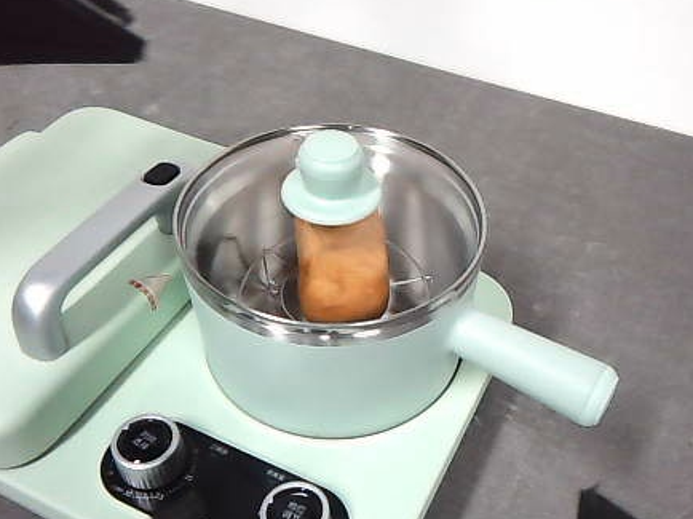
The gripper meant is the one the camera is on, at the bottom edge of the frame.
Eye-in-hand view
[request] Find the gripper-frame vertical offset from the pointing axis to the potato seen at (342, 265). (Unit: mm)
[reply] Go 22 mm down.
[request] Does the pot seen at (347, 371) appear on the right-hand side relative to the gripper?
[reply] No
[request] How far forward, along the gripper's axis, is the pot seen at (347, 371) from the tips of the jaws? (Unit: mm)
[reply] Something like 211 mm.
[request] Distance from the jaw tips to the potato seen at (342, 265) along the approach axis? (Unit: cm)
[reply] 24.6 cm ahead.
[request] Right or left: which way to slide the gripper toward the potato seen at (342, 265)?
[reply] The potato seen at (342, 265)? left.
